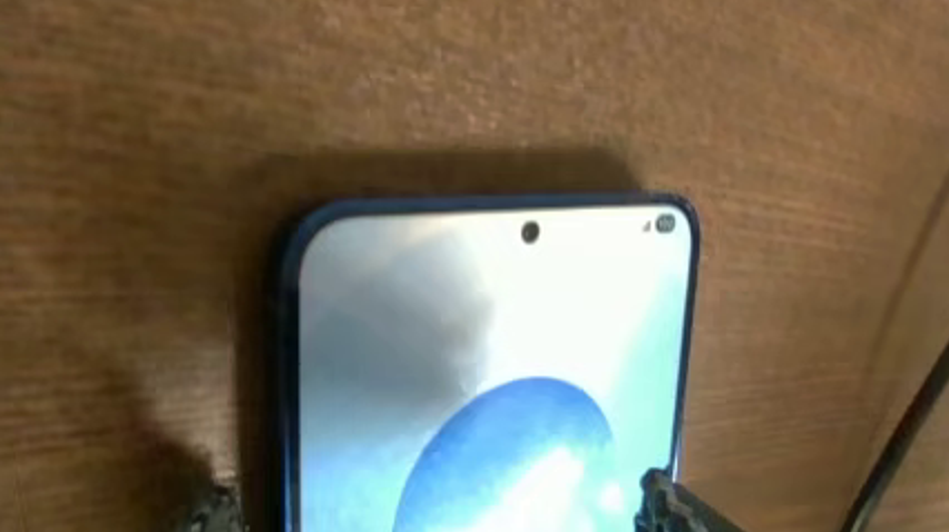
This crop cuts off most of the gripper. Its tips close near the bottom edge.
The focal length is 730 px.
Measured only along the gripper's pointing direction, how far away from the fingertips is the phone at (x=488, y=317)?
0.8 in

